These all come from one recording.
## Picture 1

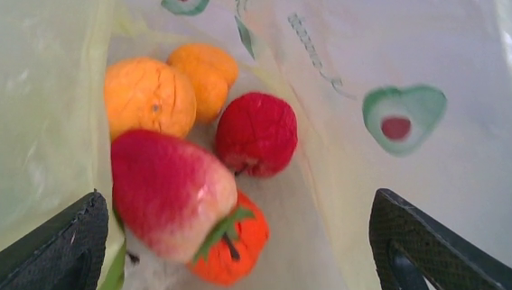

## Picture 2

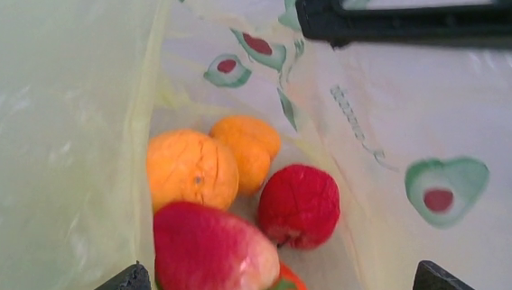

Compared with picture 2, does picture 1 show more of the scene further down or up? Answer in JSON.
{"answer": "down"}
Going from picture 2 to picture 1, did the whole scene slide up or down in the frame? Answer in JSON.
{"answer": "up"}
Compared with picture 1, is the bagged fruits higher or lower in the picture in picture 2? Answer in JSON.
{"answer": "lower"}
